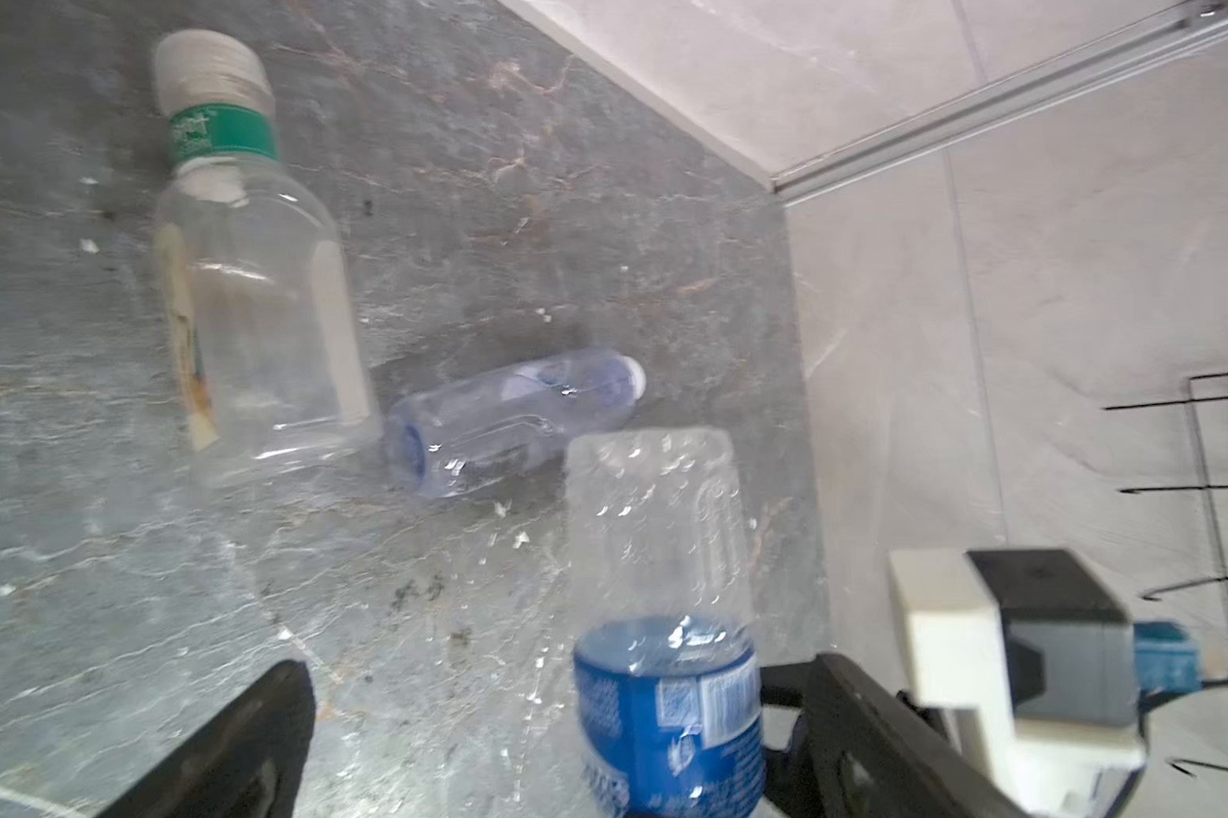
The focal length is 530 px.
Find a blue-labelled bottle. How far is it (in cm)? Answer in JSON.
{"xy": [645, 757], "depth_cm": 16.7}
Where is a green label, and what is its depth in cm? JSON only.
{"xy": [209, 130], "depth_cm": 20.1}
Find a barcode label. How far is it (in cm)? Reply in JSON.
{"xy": [729, 692], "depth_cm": 17.0}
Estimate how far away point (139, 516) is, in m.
0.203
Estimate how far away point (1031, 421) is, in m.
0.582
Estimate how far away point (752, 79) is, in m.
0.541
